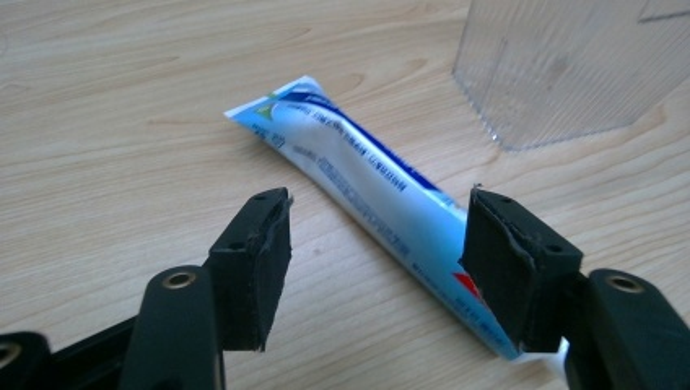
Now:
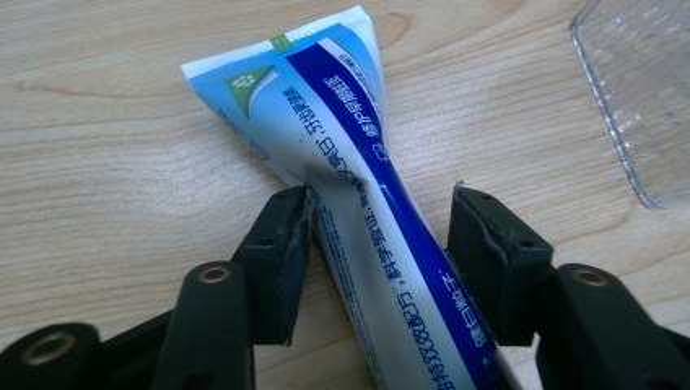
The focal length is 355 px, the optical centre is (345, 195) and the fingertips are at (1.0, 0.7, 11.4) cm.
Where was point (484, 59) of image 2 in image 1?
[406, 90]
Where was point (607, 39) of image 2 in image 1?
[469, 74]
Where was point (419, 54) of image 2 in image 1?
[370, 91]
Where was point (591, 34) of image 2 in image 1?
[463, 75]
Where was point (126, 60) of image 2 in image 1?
[207, 106]
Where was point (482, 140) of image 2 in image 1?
[410, 127]
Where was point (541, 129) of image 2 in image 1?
[442, 120]
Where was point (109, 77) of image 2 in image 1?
[199, 114]
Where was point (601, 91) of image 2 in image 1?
[474, 100]
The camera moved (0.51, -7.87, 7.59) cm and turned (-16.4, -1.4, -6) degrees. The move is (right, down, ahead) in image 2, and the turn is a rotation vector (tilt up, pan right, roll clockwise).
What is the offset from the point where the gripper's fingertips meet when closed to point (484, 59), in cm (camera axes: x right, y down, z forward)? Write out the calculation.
In image 1: (406, 90)
Lens distortion: small
Without the rotation = (406, 90) rotated by (16.4, 1.4, 6) degrees = (442, -26)
Disparity in y = -26 - 59 = -85 px
Pixels from centre = -26 - 195 = -221 px
Depth = (focal length * move down - pixels from centre * move ahead) / disparity = (355 * (-7.87) - (-221) * 7.59) / (-85) = (-2793.85 - (-1677.39)) / (-85) = -1116.46 / (-85) = 13.1 cm
Right of the camera = (x - centre x) * depth / focal length = (484 - 345) * 13.1 / 355 = 5.1 cm
Down from the camera = (y - centre y) * depth / focal length = (59 - 195) * 13.1 / 355 = -5.0 cm
Offset = (right, down, depth) - fingertips = (5.1, -5.0, 13.1) - (1.0, 0.7, 11.4) = (4.1, -5.7, 1.7) cm
Between the fingers? no
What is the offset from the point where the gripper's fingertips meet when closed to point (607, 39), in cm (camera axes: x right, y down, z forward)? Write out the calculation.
In image 1: (469, 74)
Lens distortion: small
Without the rotation = (469, 74) rotated by (16.4, 1.4, 6) degrees = (519, -40)
Disparity in x = 519 - 607 = -88 px
Pixels from centre = 519 - 345 = 174 px
Depth = (focal length * move right - pixels from centre * move ahead) / disparity = (355 * 0.51 - 174 * 7.59) / (-88) = (181.05 - 1320.66) / (-88) = -1139.61 / (-88) = 13.0 cm
Right of the camera = (x - centre x) * depth / focal length = (607 - 345) * 13.0 / 355 = 9.6 cm
Down from the camera = (y - centre y) * depth / focal length = (39 - 195) * 13.0 / 355 = -5.7 cm
Offset = (right, down, depth) - fingertips = (9.6, -5.7, 13.0) - (1.0, 0.7, 11.4) = (8.6, -6.4, 1.6) cm
Between the fingers? no
